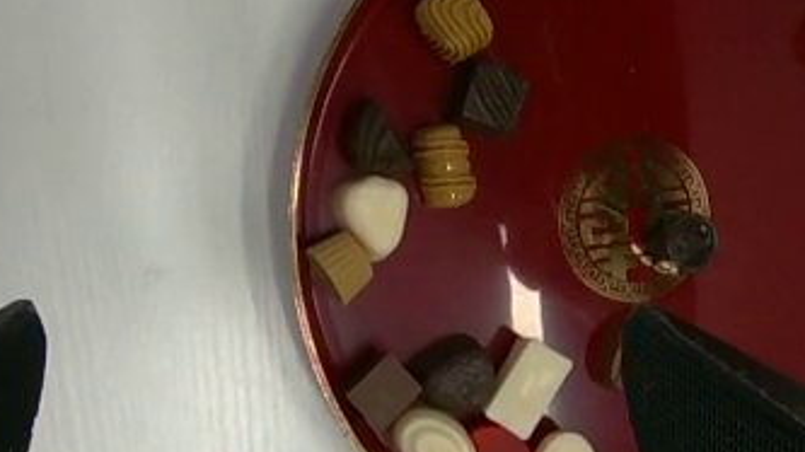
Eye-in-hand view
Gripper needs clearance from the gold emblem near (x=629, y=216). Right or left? left
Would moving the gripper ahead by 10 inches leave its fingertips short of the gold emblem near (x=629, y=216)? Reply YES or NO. NO
